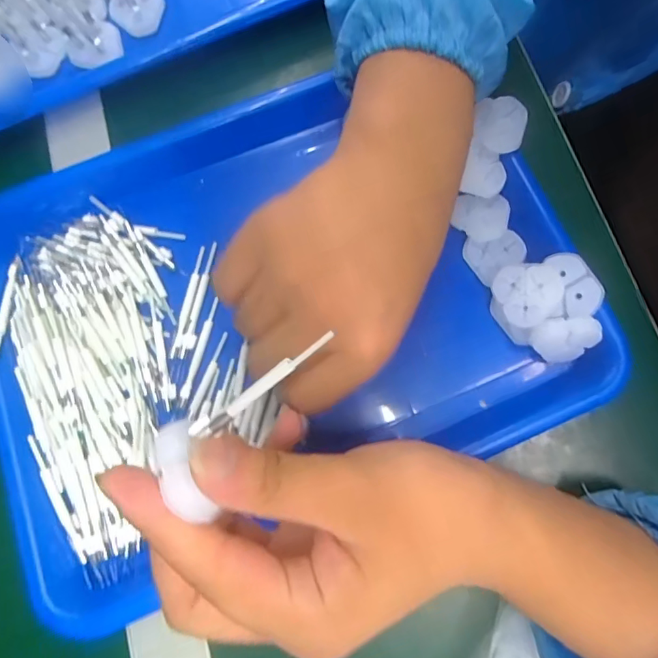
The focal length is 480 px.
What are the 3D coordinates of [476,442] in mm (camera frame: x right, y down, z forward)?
(78, 59, 254)

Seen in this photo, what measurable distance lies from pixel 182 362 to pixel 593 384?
23.1 cm

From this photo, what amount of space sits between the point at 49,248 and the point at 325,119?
192 millimetres

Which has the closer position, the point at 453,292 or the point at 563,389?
the point at 563,389

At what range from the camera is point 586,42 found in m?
0.310

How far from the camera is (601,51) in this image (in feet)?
0.990

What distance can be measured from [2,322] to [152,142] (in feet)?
0.438

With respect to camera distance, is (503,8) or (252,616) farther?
(503,8)

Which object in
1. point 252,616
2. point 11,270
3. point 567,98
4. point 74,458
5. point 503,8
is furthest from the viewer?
point 567,98

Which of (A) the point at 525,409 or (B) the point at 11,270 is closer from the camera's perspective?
(A) the point at 525,409

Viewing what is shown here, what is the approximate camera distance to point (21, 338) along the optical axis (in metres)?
0.272

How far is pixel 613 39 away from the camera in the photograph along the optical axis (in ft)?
0.935

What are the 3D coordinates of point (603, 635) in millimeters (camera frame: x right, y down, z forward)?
(108, 118, 193)

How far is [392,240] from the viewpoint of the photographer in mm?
206

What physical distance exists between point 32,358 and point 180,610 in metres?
0.160

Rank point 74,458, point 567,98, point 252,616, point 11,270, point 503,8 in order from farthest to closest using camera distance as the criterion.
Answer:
point 567,98, point 11,270, point 74,458, point 503,8, point 252,616

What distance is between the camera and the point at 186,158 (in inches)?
11.87

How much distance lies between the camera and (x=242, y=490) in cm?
16.9

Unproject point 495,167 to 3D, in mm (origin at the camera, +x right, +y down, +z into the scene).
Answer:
(102, -98, 276)

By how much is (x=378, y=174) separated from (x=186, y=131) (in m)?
0.153

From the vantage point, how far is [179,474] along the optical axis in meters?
0.172

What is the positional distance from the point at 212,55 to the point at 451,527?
331 millimetres

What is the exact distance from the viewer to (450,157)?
21.6 centimetres
